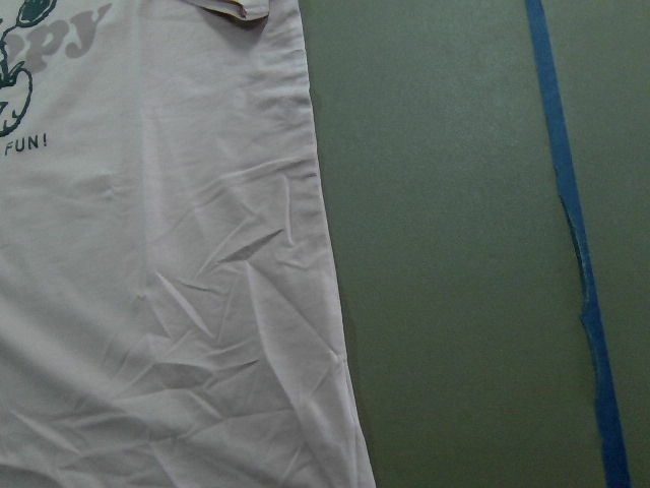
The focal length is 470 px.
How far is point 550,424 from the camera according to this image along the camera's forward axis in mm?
221

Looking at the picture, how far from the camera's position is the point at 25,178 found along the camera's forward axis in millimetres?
322

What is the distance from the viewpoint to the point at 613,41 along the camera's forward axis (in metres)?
0.270

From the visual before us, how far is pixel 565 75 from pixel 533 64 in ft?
0.061

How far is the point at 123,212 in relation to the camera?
29.8 cm

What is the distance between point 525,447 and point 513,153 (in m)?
0.153

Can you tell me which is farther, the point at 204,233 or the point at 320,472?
the point at 204,233

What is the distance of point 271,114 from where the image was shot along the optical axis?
0.299m

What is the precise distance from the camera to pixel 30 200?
316 millimetres

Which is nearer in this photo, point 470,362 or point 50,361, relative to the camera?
point 470,362

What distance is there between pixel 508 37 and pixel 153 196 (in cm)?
23.9

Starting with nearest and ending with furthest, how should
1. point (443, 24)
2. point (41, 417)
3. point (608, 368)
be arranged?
1. point (608, 368)
2. point (41, 417)
3. point (443, 24)

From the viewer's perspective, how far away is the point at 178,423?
253 mm

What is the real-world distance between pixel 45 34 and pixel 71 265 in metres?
0.194

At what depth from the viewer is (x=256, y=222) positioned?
279 mm

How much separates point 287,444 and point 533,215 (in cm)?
17.6

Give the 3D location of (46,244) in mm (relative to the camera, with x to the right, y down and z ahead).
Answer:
(-181, 1, 303)

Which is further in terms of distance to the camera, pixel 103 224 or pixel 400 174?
pixel 103 224

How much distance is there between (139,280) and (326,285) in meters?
0.115

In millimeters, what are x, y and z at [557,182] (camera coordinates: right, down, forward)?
(124, -32, 253)

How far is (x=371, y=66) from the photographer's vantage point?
296mm

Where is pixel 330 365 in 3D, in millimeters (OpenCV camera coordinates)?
(2, 64, 244)

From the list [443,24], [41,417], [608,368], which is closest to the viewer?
[608,368]
